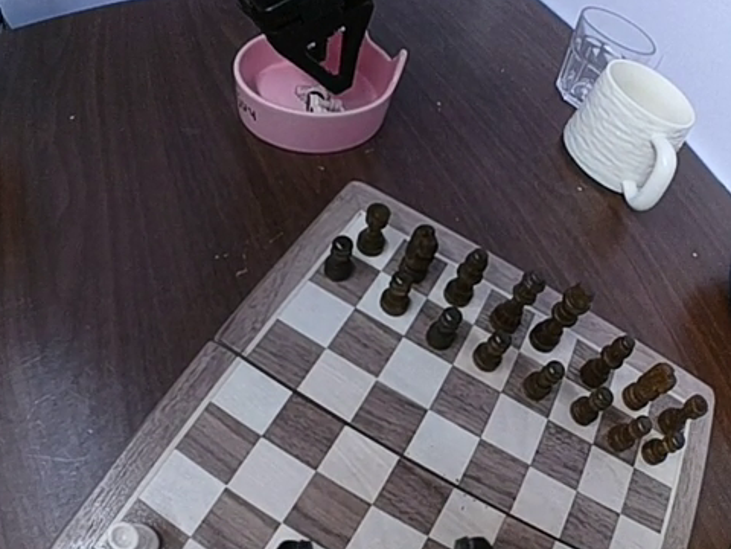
<question>Ranking point (326,226) and point (239,109) by distance from the camera, which comes out farther? Use a full sentence.</question>
<answer>Of point (326,226) and point (239,109), the one farther from the camera is point (239,109).</answer>
<question>Tell me the distance between the camera and point (558,476). [inches] Round it. Use a full sentence.</question>
<answer>The image puts point (558,476) at a depth of 10 in.</answer>
<question>For this image, determine the depth of point (236,276). [inches] Round it. Use a full sentence.</question>
<answer>Point (236,276) lies at roughly 12 in from the camera.</answer>
<question>please estimate depth for point (673,473)
[inches] Round it. Use a full sentence.</question>
<answer>From where the picture was taken, point (673,473) is about 10 in away.</answer>
<question>Is point (446,215) more than 10 in from where the picture was taken? Return a boolean.</question>
<answer>true</answer>
<question>Is the separation between point (520,301) and the camera under 20 in? Return a boolean.</question>
<answer>true</answer>
<question>Between point (558,476) and point (236,276), how far is it, in inches? Round it. Use a full sentence.</question>
<answer>The 3D distance between point (236,276) and point (558,476) comes to 9 in.</answer>
<question>Compute the norm of the vector from point (326,226) to point (520,301). [inches] Round it. Use a full sentence.</question>
<answer>The Euclidean distance from point (326,226) to point (520,301) measures 5 in.</answer>
